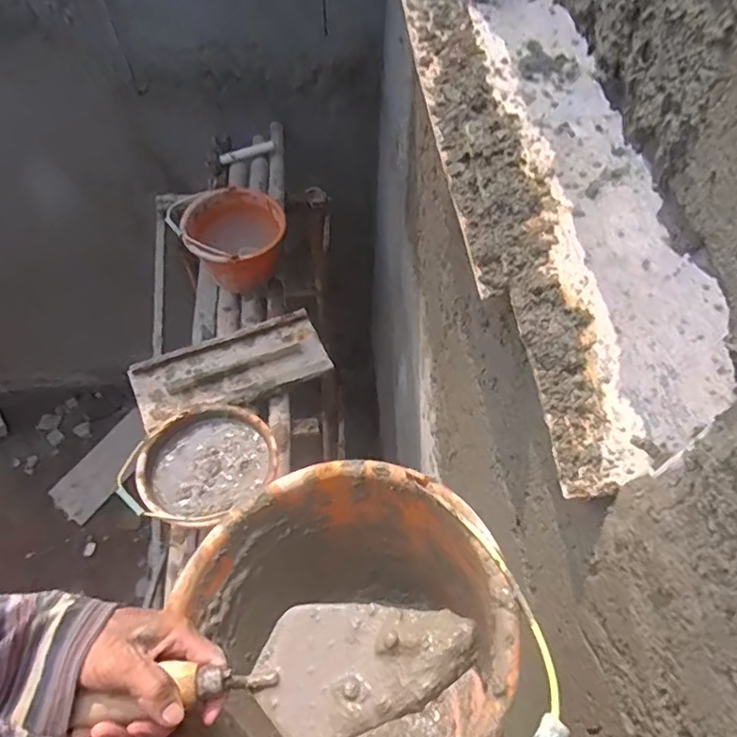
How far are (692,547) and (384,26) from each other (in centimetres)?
202.0

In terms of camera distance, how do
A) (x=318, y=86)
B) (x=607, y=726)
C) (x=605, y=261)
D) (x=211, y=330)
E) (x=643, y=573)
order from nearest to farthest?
(x=643, y=573), (x=607, y=726), (x=605, y=261), (x=211, y=330), (x=318, y=86)

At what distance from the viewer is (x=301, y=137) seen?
2202mm

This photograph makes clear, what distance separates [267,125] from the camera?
2.18 metres

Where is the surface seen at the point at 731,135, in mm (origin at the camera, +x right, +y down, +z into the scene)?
(188, -120, 293)

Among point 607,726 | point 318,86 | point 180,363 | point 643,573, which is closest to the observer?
point 643,573

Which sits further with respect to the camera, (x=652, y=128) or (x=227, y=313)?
(x=227, y=313)

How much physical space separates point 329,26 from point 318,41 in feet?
0.22

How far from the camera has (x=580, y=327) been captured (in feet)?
1.80

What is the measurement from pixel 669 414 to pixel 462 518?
22.0 centimetres

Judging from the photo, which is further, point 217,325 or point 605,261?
point 217,325

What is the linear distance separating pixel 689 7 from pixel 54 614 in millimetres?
540

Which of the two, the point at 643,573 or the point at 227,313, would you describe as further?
the point at 227,313

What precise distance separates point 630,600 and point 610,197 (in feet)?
1.38

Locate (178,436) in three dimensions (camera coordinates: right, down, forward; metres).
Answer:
(-0.427, 0.153, 1.272)

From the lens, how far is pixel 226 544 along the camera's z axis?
0.52 meters

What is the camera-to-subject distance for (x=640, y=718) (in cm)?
42.7

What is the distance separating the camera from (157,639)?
396mm

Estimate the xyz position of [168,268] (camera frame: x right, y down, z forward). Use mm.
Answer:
(-706, -354, 2005)

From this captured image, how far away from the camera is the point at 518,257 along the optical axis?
0.59m

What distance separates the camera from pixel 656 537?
39.3 centimetres

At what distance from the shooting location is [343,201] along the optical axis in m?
2.49

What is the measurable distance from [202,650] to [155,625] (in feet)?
0.13
